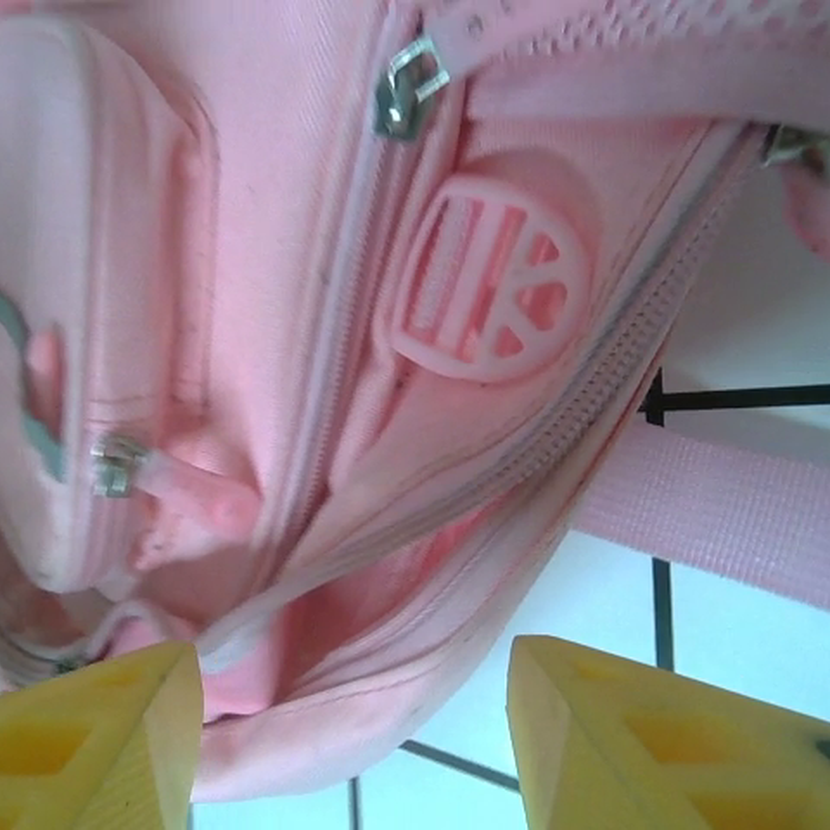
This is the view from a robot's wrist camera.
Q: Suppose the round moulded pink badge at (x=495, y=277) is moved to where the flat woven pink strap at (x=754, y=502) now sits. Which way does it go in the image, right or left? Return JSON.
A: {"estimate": "right"}
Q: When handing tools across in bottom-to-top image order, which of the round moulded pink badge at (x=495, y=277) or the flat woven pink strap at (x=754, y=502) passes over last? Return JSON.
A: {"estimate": "the round moulded pink badge"}
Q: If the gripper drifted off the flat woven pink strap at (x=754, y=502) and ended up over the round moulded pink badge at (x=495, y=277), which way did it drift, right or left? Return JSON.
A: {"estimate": "left"}
